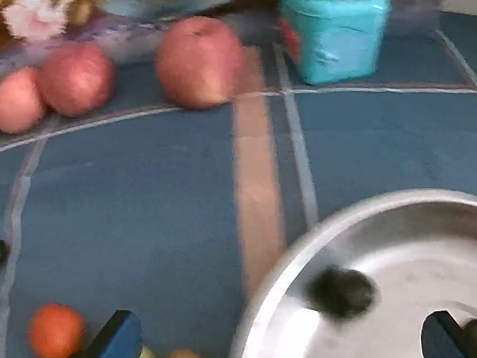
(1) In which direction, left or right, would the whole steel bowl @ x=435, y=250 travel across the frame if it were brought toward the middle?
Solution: left
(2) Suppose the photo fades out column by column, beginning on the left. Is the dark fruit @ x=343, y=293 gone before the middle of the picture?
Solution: no
